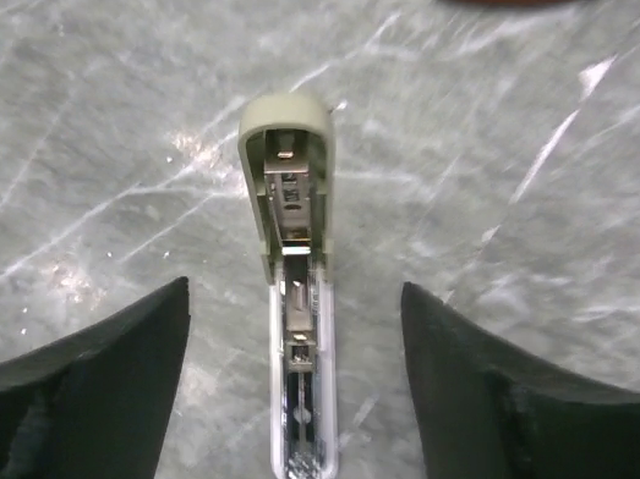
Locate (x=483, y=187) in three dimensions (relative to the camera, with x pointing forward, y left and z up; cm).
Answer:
(24.9, -8.4, 2.7)

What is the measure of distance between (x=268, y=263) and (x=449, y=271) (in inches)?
3.75

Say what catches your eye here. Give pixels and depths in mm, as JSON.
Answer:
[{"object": "stapler", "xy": [297, 312], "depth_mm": 206}]

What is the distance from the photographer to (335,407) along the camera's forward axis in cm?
23.3

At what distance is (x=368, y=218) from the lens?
24.7 cm

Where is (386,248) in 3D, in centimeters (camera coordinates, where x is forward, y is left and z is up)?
(24.4, -3.3, -0.5)

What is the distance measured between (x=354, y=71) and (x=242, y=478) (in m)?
0.214

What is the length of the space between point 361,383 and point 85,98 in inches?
8.23

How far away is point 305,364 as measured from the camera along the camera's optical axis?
21.0cm

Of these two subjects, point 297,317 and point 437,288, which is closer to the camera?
point 297,317

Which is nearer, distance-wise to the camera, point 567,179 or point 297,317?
point 297,317

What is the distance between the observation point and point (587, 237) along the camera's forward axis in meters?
0.245

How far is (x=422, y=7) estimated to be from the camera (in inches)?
10.39

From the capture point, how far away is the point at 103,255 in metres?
0.244

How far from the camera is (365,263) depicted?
0.243m

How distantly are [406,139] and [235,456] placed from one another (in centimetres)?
18.0

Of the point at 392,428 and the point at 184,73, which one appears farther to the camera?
the point at 184,73

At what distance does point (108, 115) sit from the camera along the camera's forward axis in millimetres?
255
